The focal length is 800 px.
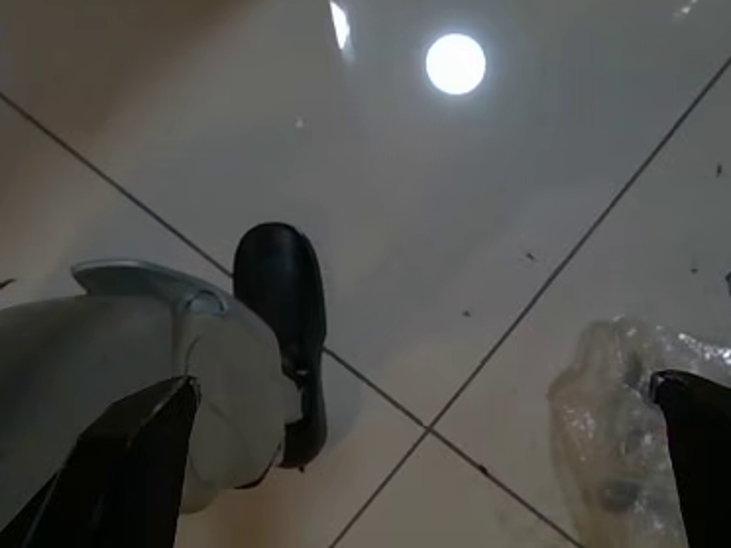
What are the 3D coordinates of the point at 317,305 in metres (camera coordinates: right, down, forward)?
(-0.037, 0.023, 0.608)

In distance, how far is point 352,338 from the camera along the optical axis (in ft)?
2.04

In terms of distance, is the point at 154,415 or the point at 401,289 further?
the point at 401,289

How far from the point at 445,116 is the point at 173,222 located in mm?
221

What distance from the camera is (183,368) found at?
293mm

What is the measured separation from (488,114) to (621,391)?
0.23 metres

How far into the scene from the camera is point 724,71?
594 mm

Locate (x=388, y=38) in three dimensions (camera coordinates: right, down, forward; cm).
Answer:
(1.7, -17.6, 59.1)

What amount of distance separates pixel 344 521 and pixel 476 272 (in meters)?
0.22

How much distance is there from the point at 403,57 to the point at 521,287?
7.71 inches

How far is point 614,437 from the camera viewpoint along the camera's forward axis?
1.990 ft

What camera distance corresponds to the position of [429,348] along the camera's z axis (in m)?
0.62

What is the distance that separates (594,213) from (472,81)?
0.447 feet

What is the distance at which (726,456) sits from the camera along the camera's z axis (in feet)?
0.31

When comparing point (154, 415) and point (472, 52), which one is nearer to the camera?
point (154, 415)

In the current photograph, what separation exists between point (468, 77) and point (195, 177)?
0.720 ft

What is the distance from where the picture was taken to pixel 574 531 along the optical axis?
633 mm

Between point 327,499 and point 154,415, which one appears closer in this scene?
point 154,415

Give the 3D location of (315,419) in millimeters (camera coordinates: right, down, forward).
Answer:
(-38, 110, 609)

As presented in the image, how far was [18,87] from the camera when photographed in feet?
1.96

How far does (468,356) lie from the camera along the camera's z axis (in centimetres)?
62.1
